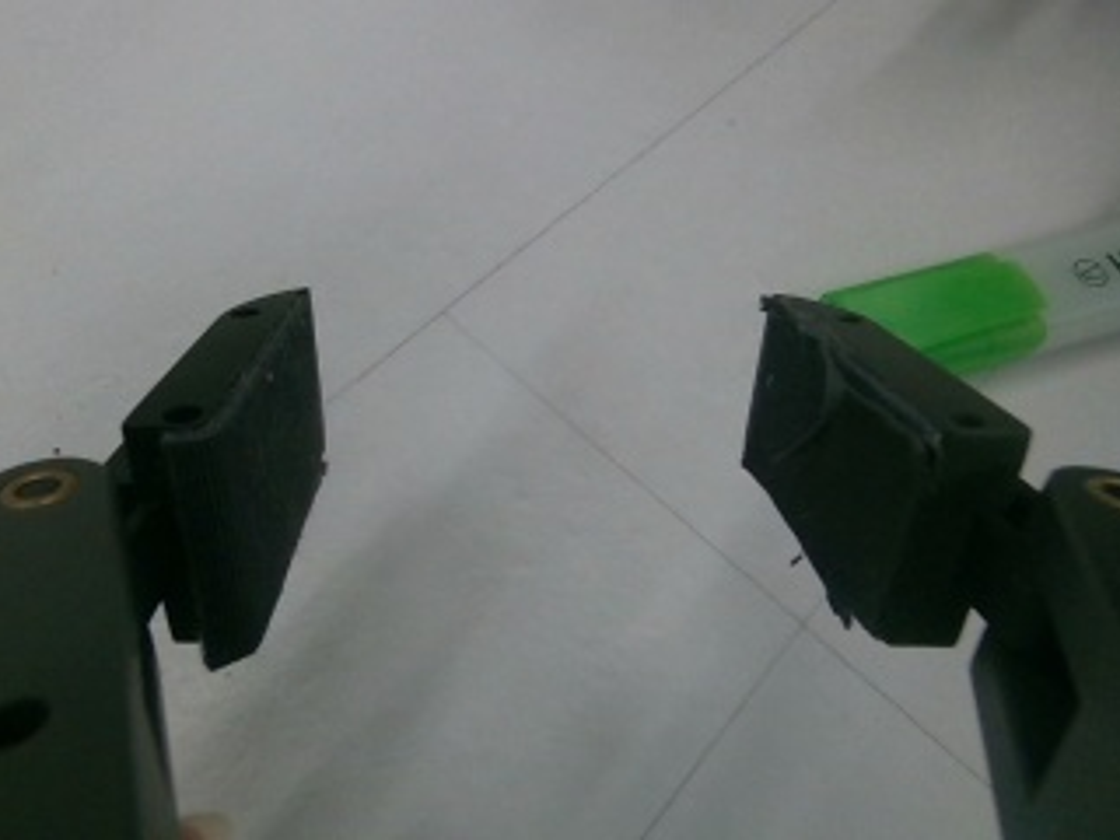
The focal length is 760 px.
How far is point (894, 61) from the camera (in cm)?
20.6
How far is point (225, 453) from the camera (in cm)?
7.7
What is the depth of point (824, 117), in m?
0.194
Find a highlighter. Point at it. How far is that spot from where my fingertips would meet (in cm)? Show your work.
Where the fingertips would meet: at (520, 387), depth ≈ 10.8 cm
Highlighter: at (1037, 292), depth ≈ 15.5 cm
Forward = object depth - fingertip depth = 15.5 - 10.8 = 4.7 cm
Right of the fingertips ≈ 10.9 cm
Down from the fingertips ≈ -2.2 cm
Distance = √(forward² + right² + down²) = √(4.7² + 10.9² + (-2.2)²) = 12.1 cm
